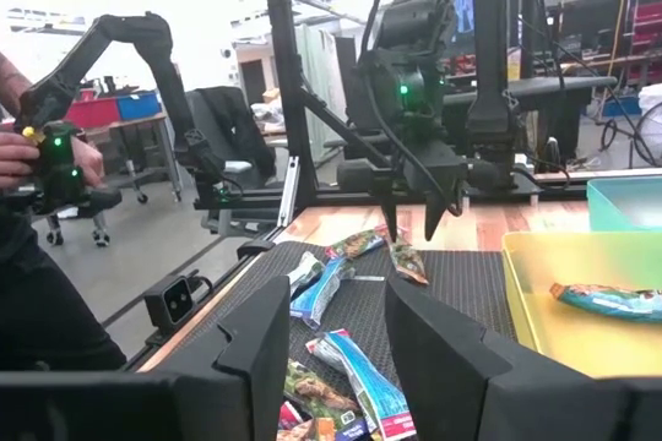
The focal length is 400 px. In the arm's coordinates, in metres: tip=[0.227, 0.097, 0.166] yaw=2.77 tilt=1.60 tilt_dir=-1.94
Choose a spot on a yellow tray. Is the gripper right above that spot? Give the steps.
Yellow tray: pixel (608, 347)
Spot straight below the gripper: below the image
Offset right in the image ≈ 0.232 m
Offset up in the image ≈ 0.185 m
Image right, in the arm's axes = (cos(yaw), sin(yaw)) = (cos(2.77), sin(2.77)) = (-0.932, 0.363)
Image up, in the arm's axes = (-sin(yaw), cos(yaw)) = (-0.363, -0.932)
Move = offset right × image right + offset up × image up = 0.232 × (-0.932, 0.363) + 0.185 × (-0.363, -0.932) = (-0.283, -0.088) m
Goal = tip + move = (0.227, 0.097) + (-0.283, -0.088) = (-0.056, 0.009) m
Length of the move = √((-0.283)² + (-0.088)²) = 0.296 m
Lined up (within 0.02 m)? 0.296 ≥ 0.02, so no
